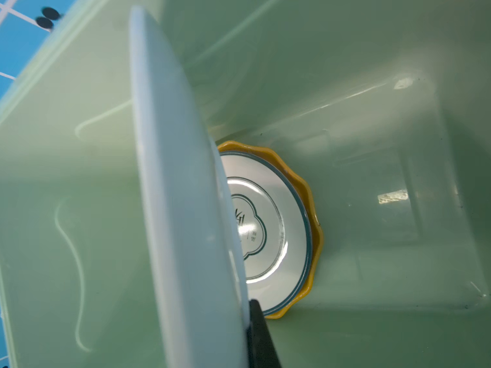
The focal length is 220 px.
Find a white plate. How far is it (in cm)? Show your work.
Location: (270, 212)
Edge pixels: (259, 157), (287, 303)
Size in pixels = sqrt((287 - 259)^2 + (303 - 157)^2) = 149 px
True size ≈ 14.0 cm
Distance = focal length * true size / size in pixels = 220 * 14.0 / 149 = 20.7 cm
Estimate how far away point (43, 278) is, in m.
0.180
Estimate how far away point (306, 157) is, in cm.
23.4
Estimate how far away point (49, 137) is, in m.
0.170
